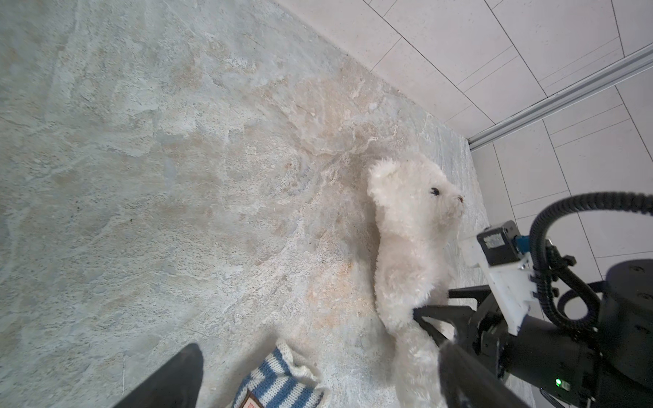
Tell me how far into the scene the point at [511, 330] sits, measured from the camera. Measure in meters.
The point at [511, 330] has a depth from the camera of 0.225 meters.
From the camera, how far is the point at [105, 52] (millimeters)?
Along the camera's viewing axis, the point at [105, 52] is 230 millimeters out.
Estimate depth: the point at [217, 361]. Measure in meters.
In this image, the depth of the point at [217, 361] is roughly 0.208 meters.
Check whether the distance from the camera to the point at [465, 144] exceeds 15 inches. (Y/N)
Y
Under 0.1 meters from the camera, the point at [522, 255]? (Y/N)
N
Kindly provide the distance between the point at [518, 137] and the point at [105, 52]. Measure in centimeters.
The point at [518, 137] and the point at [105, 52] sit about 92.2 centimeters from each other.
